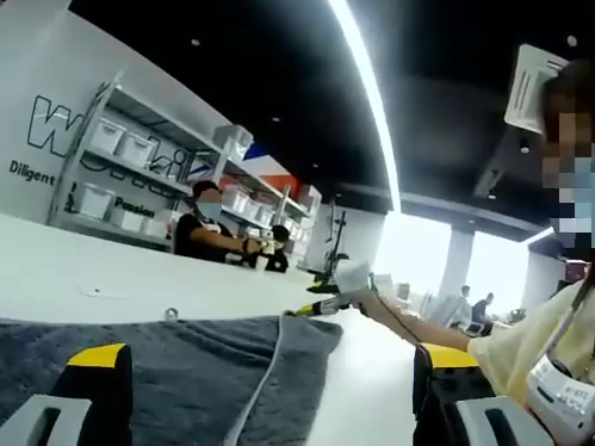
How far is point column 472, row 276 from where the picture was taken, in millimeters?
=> Maybe 4860 millimeters.
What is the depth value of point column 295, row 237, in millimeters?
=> It's roughly 5121 millimeters from the lens.
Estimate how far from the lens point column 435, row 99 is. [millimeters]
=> Looks like 2272 millimeters.
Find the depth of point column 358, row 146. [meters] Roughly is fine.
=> Depth: 3.87 meters.
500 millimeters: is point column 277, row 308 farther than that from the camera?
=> yep
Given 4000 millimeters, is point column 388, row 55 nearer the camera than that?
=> yep
